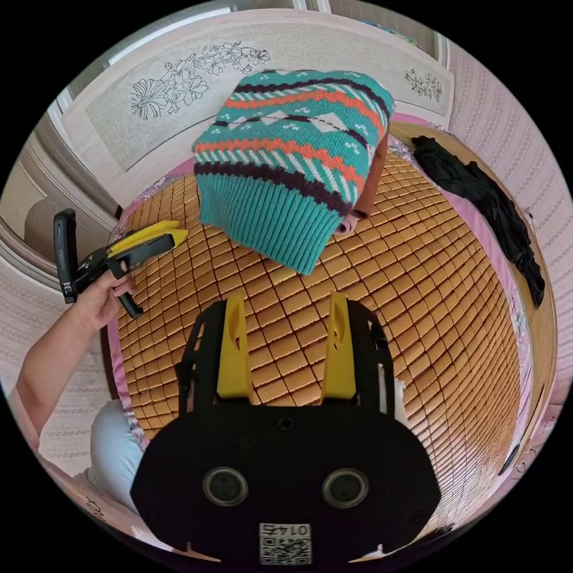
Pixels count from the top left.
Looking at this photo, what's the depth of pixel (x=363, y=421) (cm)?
4.3 cm
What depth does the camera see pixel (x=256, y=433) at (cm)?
4.1 cm
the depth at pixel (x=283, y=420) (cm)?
4.6 cm
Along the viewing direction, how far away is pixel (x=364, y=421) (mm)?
43 mm
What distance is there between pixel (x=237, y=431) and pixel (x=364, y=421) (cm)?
4.2 cm
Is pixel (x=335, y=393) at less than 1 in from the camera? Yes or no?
no
